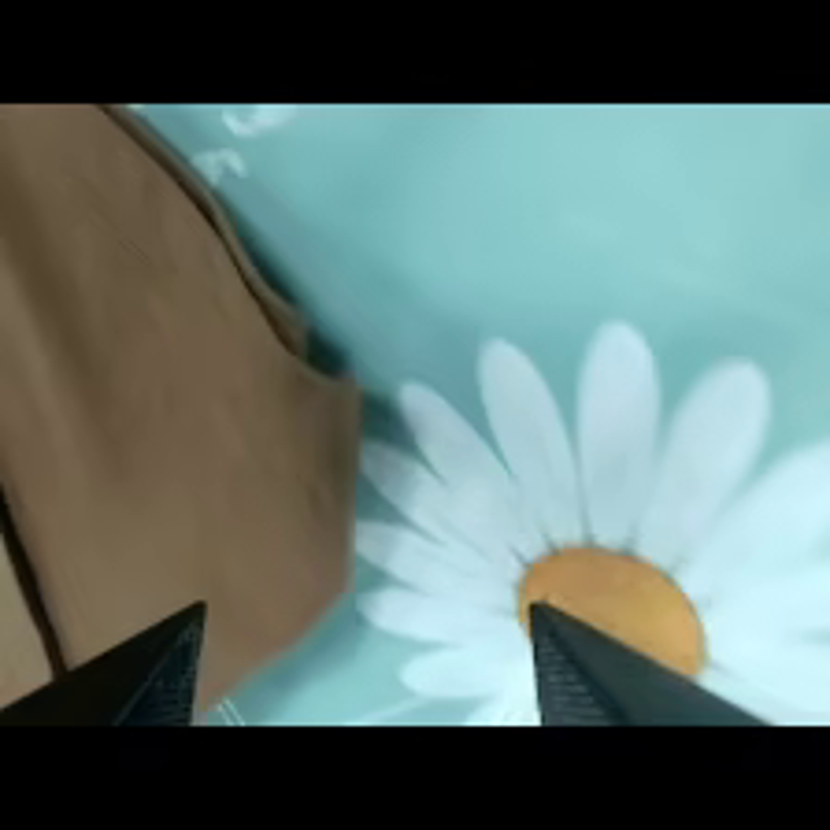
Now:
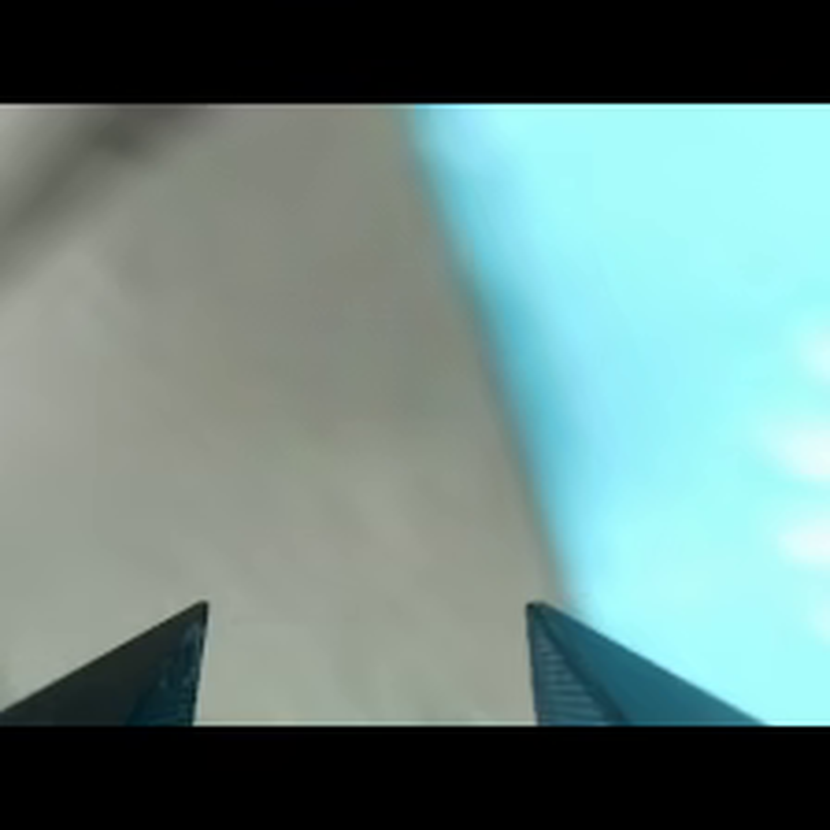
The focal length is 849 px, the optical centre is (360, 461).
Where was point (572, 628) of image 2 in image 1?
on the gripper
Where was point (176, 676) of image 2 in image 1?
on the gripper
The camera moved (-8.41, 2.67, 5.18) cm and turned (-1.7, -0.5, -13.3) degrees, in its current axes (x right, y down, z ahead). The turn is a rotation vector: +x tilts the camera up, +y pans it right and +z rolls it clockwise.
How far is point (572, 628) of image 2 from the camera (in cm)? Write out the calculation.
Same point in image 1: it moves with the camera, so can't triangulate
Estimated depth ≈ 17.7 cm
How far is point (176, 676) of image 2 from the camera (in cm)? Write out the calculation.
Same point in image 1: it moves with the camera, so can't triangulate
Estimated depth ≈ 16.9 cm
